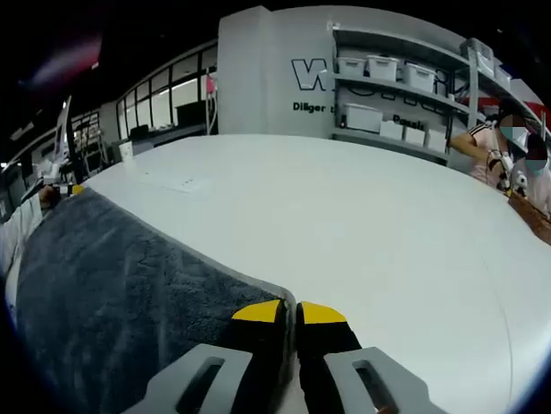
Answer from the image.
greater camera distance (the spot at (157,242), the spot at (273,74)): The spot at (273,74)
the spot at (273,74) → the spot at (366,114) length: 1.38 m
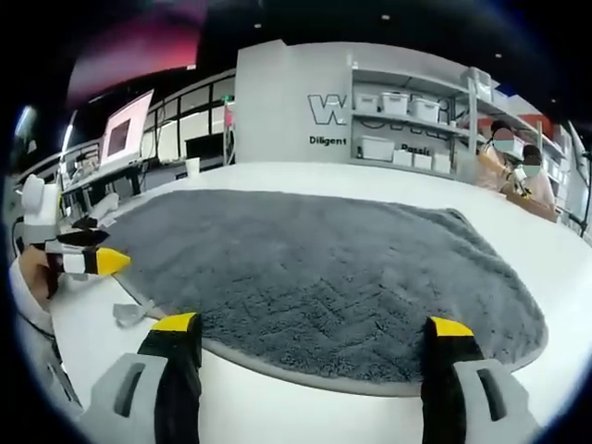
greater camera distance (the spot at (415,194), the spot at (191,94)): The spot at (191,94)
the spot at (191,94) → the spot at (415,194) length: 4.87 m
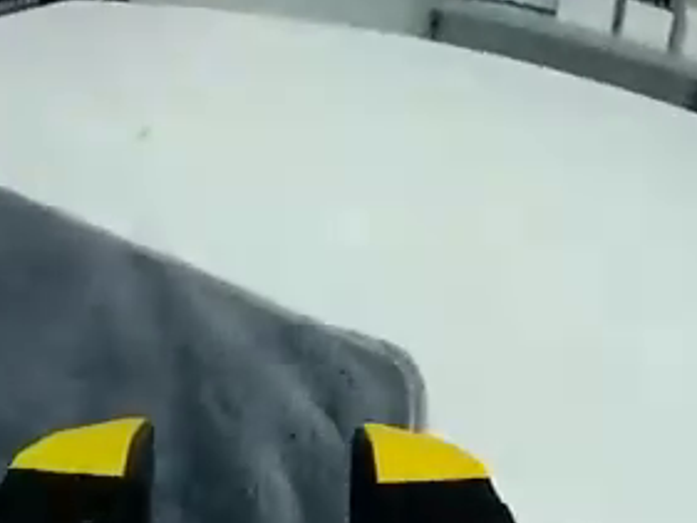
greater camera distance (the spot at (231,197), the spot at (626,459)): The spot at (231,197)
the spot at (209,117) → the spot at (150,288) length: 0.25 m
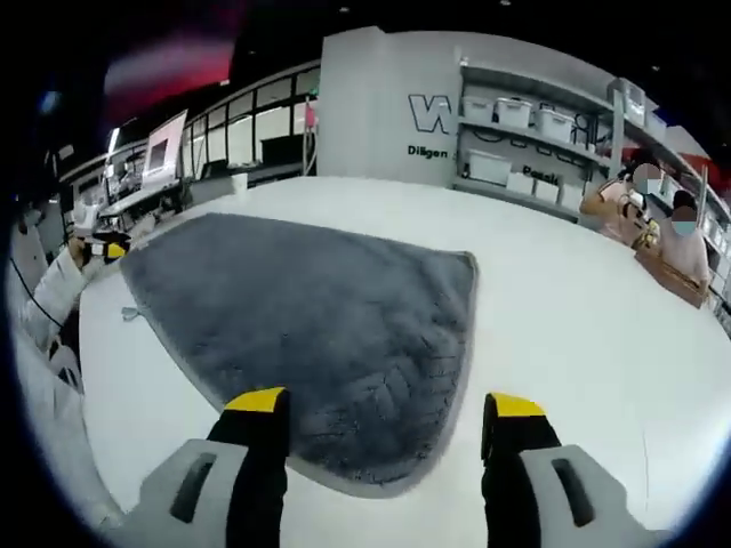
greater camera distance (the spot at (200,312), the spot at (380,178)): The spot at (380,178)
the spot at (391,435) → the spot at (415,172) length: 2.80 m
